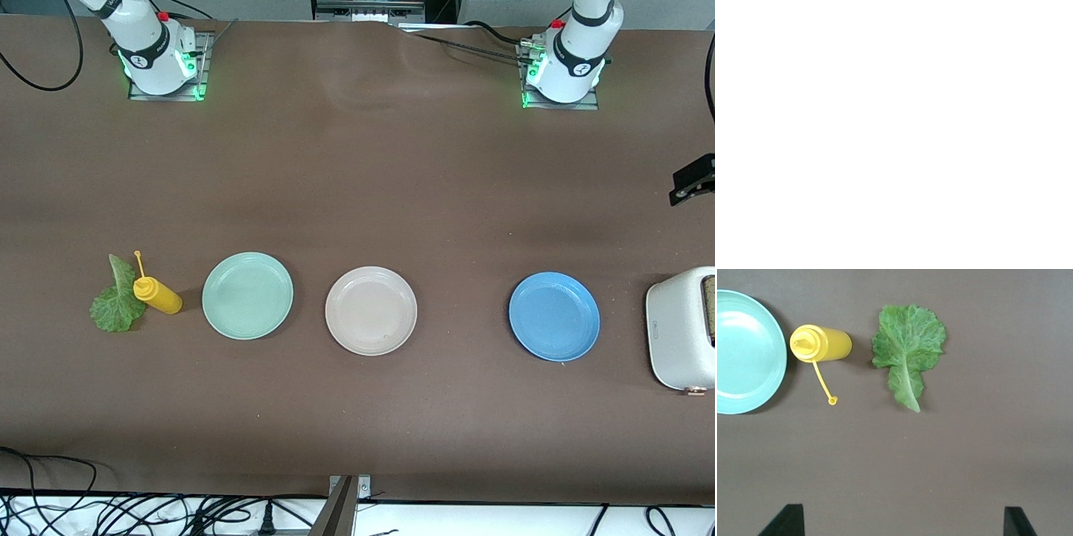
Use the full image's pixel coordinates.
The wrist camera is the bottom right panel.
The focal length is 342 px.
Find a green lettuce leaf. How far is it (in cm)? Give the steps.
Location: (907, 345)
Endpoints: (889, 388), (921, 307)
Apparent size = √((921 − 889)² + (388 − 307)²) = 87 px
Physical size ≈ 14.0 cm
Depth = focal length × physical size ÷ apparent size = 342 × 14.0 ÷ 87 = 55.0 cm
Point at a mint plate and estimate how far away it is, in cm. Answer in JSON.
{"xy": [725, 351], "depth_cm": 56.1}
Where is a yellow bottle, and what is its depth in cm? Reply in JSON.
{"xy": [821, 343], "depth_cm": 41.9}
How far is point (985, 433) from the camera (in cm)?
58.1
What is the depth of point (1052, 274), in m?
0.544
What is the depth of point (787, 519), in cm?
13.3
